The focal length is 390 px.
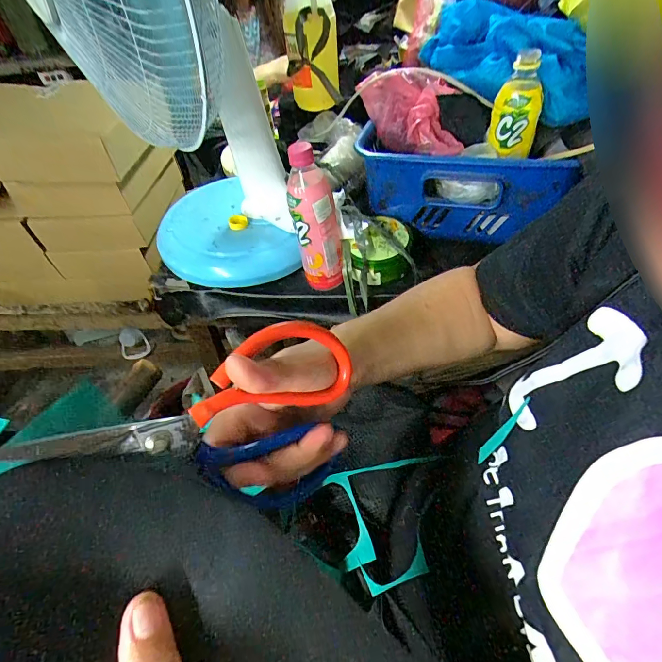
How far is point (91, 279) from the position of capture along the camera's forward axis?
0.85 meters

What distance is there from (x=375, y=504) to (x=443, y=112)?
50.5 cm

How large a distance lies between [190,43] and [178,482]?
1.118 feet

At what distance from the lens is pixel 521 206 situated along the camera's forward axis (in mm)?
520

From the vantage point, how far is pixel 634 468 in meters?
0.18

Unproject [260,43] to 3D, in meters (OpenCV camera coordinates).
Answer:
(-0.238, -0.973, 1.318)

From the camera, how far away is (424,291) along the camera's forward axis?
1.182ft

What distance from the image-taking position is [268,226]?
0.64 meters

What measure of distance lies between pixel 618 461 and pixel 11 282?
1.10 metres

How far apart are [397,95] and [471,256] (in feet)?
0.84

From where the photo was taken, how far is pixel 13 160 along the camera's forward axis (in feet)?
2.06

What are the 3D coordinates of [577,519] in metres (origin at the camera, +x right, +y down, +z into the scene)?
(0.129, 0.098, 0.203)

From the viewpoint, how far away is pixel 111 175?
2.101ft

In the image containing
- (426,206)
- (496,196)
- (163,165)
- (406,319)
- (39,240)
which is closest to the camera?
(406,319)

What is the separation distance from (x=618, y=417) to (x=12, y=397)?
62.61 inches

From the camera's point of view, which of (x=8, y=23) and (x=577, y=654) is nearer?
(x=577, y=654)

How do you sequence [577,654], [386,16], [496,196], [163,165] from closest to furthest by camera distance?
[577,654]
[496,196]
[163,165]
[386,16]

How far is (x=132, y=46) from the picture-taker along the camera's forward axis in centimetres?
34.6

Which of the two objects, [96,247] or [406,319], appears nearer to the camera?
[406,319]

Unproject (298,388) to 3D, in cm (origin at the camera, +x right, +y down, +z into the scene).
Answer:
(-1.9, 3.4, 22.9)

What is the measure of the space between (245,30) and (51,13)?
1015 millimetres

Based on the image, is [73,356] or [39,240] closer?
[39,240]

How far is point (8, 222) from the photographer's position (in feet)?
2.44
